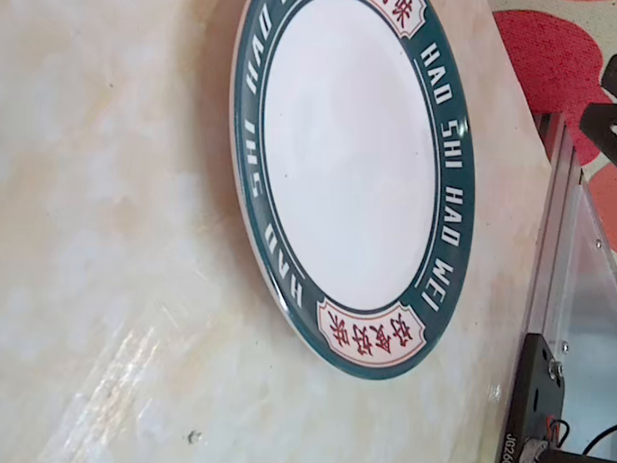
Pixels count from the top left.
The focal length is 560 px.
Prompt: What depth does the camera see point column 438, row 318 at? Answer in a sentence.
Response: The z-distance from the camera to point column 438, row 318 is 27.8 cm.

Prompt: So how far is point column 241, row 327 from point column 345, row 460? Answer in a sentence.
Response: From point column 241, row 327 to point column 345, row 460 it is 8.1 cm.

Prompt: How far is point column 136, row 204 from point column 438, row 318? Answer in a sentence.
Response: The distance of point column 136, row 204 from point column 438, row 318 is about 16.5 cm.

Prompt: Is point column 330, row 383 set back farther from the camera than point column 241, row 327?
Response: Yep.

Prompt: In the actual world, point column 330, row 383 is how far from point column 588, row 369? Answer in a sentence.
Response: The straight-line distance between point column 330, row 383 and point column 588, row 369 is 37.9 cm.

